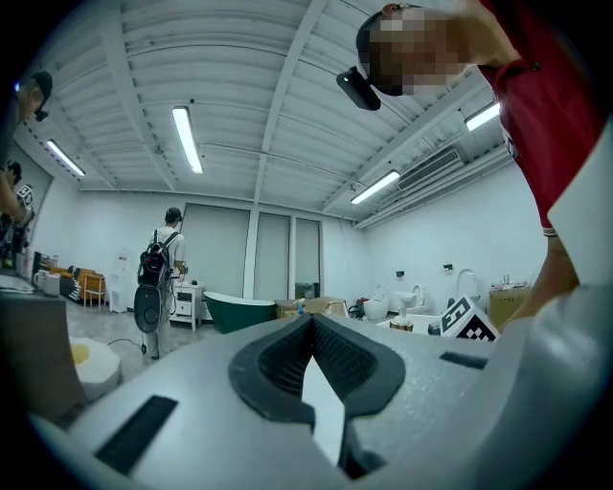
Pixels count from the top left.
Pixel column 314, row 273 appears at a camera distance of 378 centimetres.
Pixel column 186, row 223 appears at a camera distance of 286 centimetres.
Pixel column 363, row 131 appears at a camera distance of 174 centimetres.
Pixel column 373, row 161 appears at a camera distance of 222 centimetres.
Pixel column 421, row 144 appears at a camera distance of 173 centimetres.
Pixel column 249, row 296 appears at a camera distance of 296 centimetres.
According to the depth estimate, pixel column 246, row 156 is 222 centimetres from the camera.
